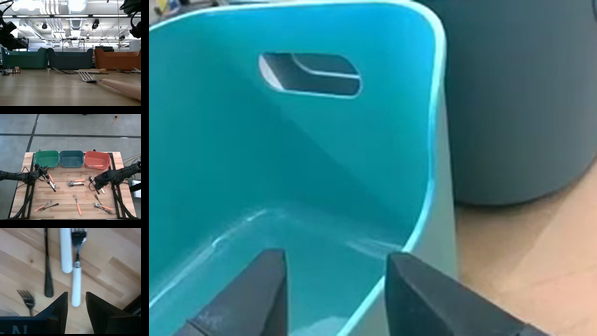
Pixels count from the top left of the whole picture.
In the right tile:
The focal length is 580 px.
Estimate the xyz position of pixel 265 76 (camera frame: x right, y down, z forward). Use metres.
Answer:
(-0.051, -0.042, 0.263)

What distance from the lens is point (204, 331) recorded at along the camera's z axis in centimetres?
6.9

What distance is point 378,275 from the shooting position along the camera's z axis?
26.7 cm

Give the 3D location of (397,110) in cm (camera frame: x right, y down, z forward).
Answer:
(0.8, -2.2, 22.3)

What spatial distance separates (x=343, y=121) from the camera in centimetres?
24.8

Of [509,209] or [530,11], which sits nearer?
[530,11]

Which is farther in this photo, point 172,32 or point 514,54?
point 172,32

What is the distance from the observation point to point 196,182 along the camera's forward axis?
29.9cm

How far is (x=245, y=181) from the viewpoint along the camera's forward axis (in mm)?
308

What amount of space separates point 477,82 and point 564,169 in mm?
68

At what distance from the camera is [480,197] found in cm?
26.8

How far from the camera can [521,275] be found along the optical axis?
0.806ft

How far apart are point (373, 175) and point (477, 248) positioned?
0.184ft

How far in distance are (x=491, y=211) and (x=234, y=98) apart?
135 millimetres

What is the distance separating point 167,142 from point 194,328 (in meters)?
0.232

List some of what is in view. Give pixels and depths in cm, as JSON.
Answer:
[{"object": "green bin", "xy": [156, 188], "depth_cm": 28.7}]

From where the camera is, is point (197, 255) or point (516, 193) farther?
point (197, 255)

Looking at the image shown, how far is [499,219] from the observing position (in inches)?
10.71
